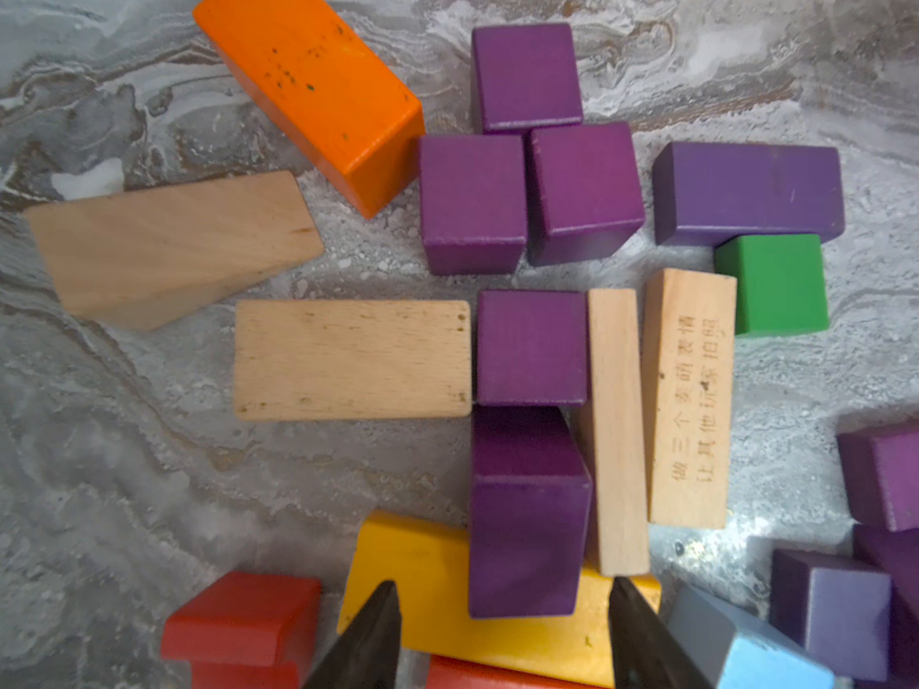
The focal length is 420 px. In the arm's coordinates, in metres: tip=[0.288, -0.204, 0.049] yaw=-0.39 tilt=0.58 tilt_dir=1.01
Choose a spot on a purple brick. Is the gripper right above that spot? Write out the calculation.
Purple brick: at (526, 511)
Where the gripper would land: (501, 577)
Error right in the image ~ 0.005 m
Error up in the image ~ 0.016 m
Image right, in the arm's axes = (cos(yaw), sin(yaw)) = (cos(-0.39), sin(-0.39)) = (0.925, -0.380)
Image up, in the arm's axes = (-sin(yaw), cos(yaw)) = (0.380, 0.925)
Move = error right * image right + error up * image up = 0.005 * (0.925, -0.380) + 0.016 * (0.380, 0.925) = (0.011, 0.013) m
New position = tip + move = (0.288, -0.204) + (0.011, 0.013) = (0.299, -0.191) m
Distance to move = sqrt(0.011**2 + 0.013**2) = 0.017 m
Lined up (within 0.02 m)? 0.017 < 0.02, so yes
